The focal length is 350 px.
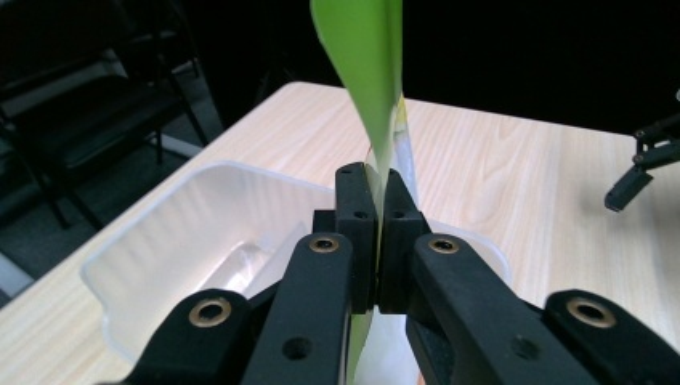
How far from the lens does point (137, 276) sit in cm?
24.9

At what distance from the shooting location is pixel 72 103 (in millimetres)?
1071

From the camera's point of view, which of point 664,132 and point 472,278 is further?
point 664,132

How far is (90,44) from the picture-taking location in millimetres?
853

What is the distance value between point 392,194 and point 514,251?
0.261m

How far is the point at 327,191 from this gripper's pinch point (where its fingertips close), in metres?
0.134

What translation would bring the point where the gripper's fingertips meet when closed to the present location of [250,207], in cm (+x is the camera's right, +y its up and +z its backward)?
(-8.7, -0.7, -19.1)

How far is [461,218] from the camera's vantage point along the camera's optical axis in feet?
1.109

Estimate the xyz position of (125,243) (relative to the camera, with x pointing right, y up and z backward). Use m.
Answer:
(-0.145, -0.035, -0.235)

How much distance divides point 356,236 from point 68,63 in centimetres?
102.6

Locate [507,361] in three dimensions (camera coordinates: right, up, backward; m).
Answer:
(0.024, -0.024, -0.048)

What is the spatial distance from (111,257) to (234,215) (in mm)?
106

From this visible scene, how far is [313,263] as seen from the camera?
7.0cm

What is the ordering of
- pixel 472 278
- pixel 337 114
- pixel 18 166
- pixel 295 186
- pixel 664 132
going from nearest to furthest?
pixel 472 278
pixel 295 186
pixel 664 132
pixel 337 114
pixel 18 166

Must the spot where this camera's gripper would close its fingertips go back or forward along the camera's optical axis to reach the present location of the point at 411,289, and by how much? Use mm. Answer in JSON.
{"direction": "back", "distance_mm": 30}

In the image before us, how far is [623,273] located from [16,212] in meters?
1.922

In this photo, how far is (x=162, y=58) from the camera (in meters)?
1.128

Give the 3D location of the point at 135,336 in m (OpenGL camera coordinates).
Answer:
(-0.148, -0.105, -0.251)

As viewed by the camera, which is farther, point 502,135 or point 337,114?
point 337,114

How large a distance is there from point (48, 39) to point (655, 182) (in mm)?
1102

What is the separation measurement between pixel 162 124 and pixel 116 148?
0.490ft

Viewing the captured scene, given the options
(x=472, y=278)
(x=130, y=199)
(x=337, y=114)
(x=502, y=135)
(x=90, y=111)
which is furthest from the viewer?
(x=130, y=199)

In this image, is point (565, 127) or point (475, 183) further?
point (565, 127)

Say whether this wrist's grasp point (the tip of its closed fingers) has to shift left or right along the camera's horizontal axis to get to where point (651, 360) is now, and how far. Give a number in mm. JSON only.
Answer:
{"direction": "right", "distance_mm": 34}

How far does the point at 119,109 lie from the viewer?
1.024 metres

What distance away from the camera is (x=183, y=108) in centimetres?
111.0

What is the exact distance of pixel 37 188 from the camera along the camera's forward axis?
1527mm
